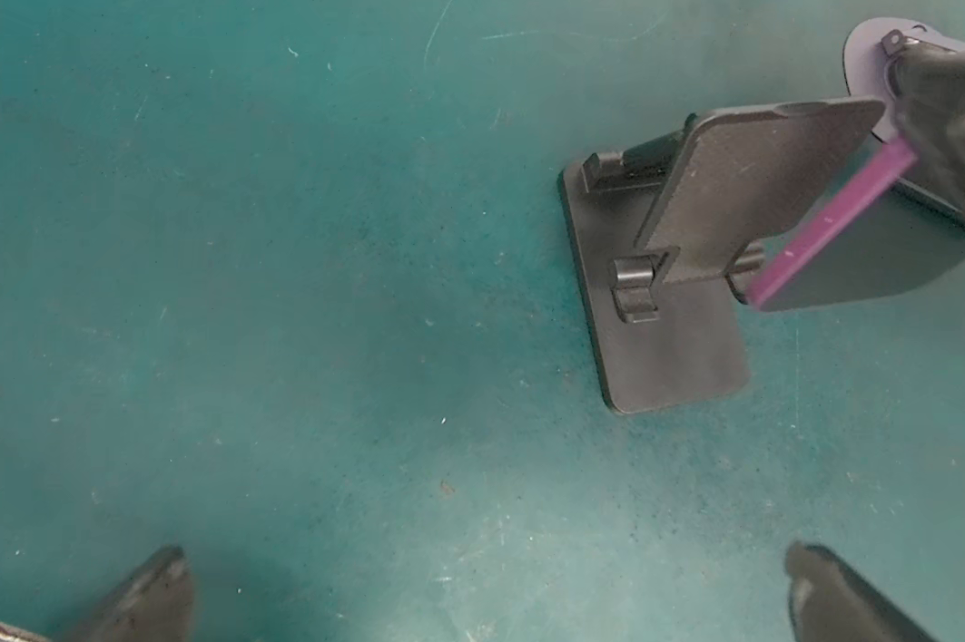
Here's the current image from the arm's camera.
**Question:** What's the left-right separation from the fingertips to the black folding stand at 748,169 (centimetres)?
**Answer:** Right: 8.7 cm.

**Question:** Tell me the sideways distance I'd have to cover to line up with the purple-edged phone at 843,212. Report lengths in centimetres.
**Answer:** Right: 9.3 cm.

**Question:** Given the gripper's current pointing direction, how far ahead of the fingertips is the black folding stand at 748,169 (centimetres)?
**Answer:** About 12.5 cm.

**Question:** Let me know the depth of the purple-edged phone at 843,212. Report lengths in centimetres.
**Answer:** About 15.6 cm.

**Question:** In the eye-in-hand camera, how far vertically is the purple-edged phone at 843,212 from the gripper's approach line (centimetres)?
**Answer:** Up: 2.4 cm.

